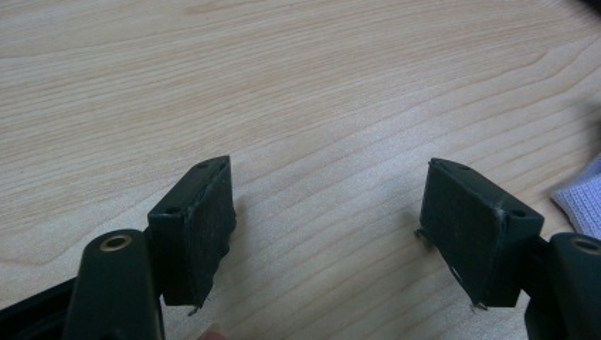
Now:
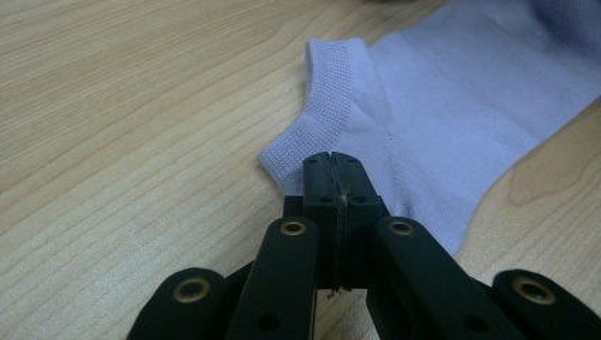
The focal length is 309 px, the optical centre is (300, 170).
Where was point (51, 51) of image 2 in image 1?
[321, 36]
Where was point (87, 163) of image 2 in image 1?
[368, 151]
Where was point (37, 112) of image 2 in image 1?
[316, 91]
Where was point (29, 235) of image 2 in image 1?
[323, 210]
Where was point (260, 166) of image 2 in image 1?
[546, 197]
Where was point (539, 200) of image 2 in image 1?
out of view
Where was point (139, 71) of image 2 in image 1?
[406, 71]
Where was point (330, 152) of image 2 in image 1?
out of view
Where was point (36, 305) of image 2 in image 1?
[338, 281]
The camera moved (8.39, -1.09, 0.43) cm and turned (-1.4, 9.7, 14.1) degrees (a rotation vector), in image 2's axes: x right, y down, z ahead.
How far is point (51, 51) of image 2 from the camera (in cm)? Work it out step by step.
In image 1: (321, 36)
Lens distortion: small
Corrected for the turn = (321, 36) rotated by (1.4, -9.7, -14.1) degrees = (234, 31)
Disparity in x = 234 − 51 = 183 px
Pixels from centre = 234 − 300 = -66 px
Depth = (focal length × move right − pixels from centre × move ahead) / disparity = (309 × 8.39 − (-66) × 0.43) / 183 = (2592.51 − (-28.38)) / 183 = 2620.89 / 183 = 14.3 cm
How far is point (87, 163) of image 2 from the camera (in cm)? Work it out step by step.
In image 1: (368, 151)
Lens distortion: small
Corrected for the turn = (368, 151) rotated by (1.4, -9.7, -14.1) degrees = (308, 135)
Disparity in x = 308 − 87 = 221 px
Pixels from centre = 308 − 300 = 8 px
Depth = (focal length × move right − pixels from centre × move ahead) / disparity = (309 × 8.39 − 8 × 0.43) / 221 = (2592.51 − 3.44) / 221 = 2589.07 / 221 = 11.7 cm
